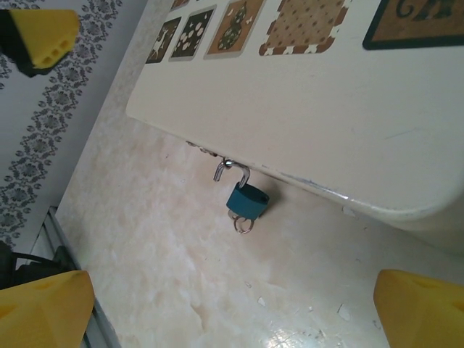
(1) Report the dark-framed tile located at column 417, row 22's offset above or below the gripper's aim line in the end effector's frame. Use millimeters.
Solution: up 77
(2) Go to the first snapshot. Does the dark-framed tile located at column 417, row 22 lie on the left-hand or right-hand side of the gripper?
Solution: right
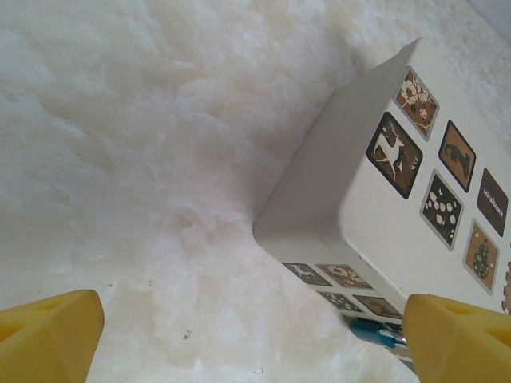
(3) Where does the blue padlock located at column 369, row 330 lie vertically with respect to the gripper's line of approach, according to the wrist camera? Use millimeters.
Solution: down 117
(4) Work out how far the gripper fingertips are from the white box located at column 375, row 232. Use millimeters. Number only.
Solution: 92
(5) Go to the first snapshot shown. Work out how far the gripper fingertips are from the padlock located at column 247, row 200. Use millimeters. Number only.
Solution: 97
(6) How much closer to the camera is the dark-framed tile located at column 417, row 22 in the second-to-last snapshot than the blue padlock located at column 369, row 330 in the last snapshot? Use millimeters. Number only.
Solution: 147
